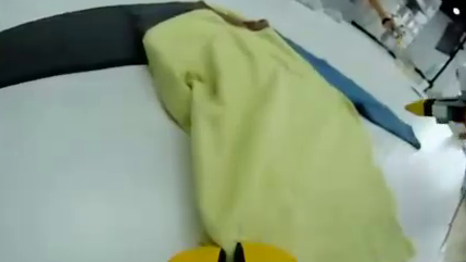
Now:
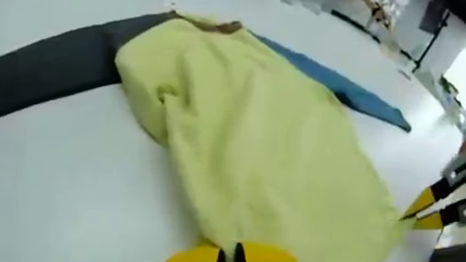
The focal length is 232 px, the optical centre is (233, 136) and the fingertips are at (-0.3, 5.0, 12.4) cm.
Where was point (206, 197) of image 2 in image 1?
[218, 193]
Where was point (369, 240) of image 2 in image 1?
[372, 252]
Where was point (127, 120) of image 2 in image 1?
[151, 102]
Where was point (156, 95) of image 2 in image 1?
[184, 80]
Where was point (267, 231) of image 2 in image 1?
[273, 232]
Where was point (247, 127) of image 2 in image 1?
[268, 125]
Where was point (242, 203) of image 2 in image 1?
[252, 202]
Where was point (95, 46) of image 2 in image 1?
[121, 25]
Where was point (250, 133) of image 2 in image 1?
[271, 130]
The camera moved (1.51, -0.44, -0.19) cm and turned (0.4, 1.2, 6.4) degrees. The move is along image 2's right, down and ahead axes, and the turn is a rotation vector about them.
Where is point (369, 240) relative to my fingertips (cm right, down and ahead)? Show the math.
In image 1: (372, 252)
Lens distortion: too large to triangulate
Estimated depth ≈ 17.4 cm
Right of the camera ≈ 12.9 cm
Down from the camera ≈ 9.8 cm
Offset = (right, down, depth) − fingertips = (12.9, 9.8, 17.4) − (-0.3, 5.0, 12.4) = (13.2, 4.8, 5.0) cm
Is that point where the fingertips would close? no
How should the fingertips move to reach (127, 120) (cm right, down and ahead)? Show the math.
In image 1: (151, 102)
Lens distortion: too large to triangulate
Estimated depth ≈ 18.2 cm
Right of the camera ≈ -9.0 cm
Down from the camera ≈ -1.4 cm
Offset = (right, down, depth) − fingertips = (-9.0, -1.4, 18.2) − (-0.3, 5.0, 12.4) = (-8.7, -6.4, 5.8) cm
Is that point where the fingertips would close? no
